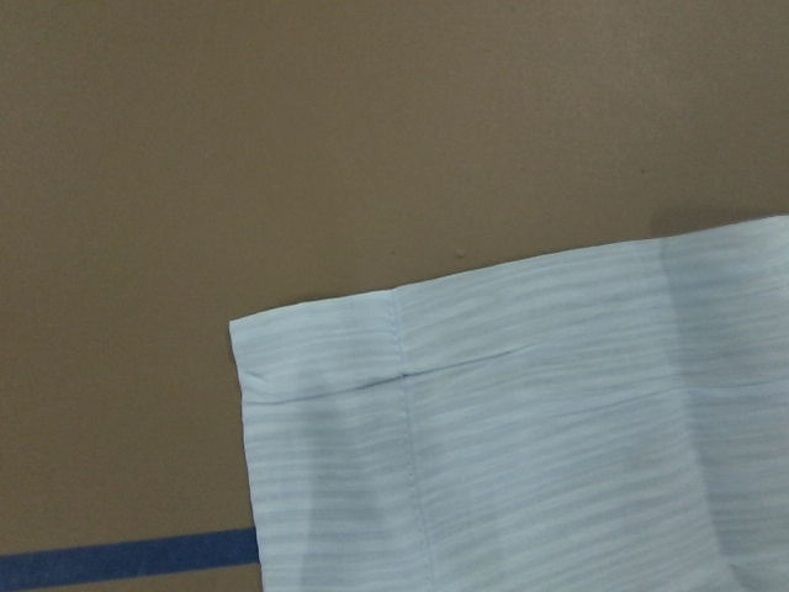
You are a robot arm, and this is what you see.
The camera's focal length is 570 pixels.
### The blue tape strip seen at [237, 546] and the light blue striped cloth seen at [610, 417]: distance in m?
0.118

